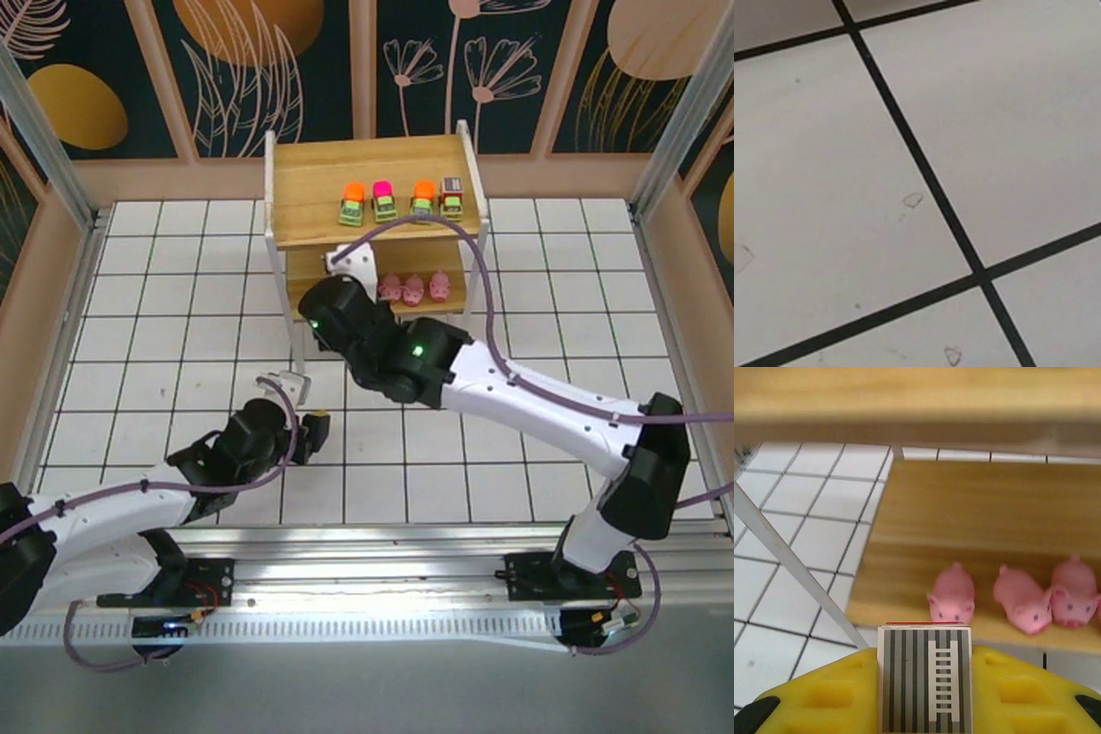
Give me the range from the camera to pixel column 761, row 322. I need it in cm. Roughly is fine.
18
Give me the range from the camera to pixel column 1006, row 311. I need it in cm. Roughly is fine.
19
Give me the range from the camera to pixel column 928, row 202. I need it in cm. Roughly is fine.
21
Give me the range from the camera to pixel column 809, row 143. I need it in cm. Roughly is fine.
21
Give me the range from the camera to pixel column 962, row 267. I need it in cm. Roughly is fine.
20
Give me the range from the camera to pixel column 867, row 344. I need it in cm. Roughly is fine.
18
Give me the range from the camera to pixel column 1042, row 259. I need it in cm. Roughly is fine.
20
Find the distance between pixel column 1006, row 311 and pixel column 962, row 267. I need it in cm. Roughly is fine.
2
